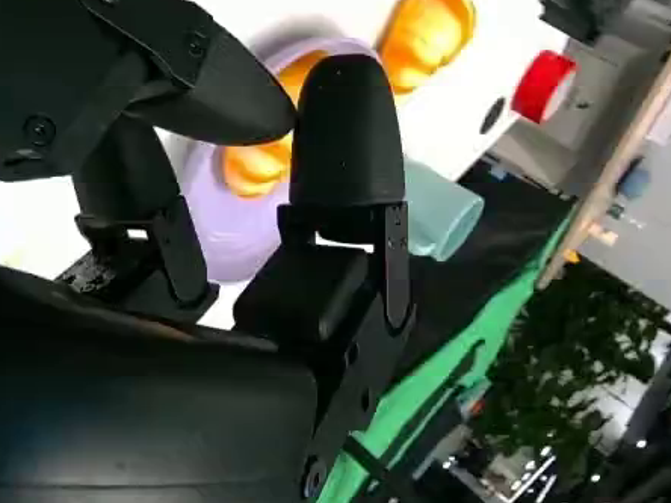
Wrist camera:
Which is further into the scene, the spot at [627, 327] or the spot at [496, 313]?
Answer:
the spot at [627, 327]
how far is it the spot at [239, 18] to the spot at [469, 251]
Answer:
about 32.9 inches
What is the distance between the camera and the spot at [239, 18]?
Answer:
about 12.6 inches
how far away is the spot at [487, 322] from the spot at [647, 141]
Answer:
about 57.4 inches
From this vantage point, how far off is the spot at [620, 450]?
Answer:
about 186.9 inches
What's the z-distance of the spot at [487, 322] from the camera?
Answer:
about 44.5 inches
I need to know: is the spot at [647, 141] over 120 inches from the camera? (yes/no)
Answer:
no
